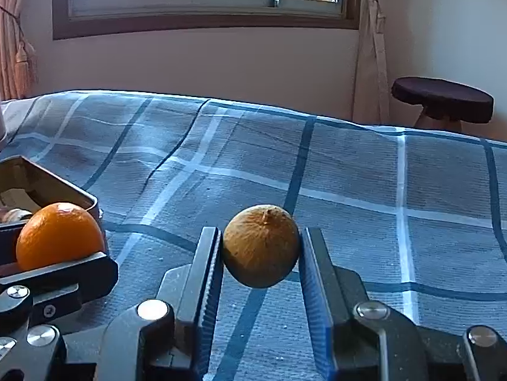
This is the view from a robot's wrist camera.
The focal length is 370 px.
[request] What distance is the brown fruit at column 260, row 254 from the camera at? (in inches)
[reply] 4.1 in
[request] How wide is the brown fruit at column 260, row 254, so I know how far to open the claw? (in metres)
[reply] 0.024 m
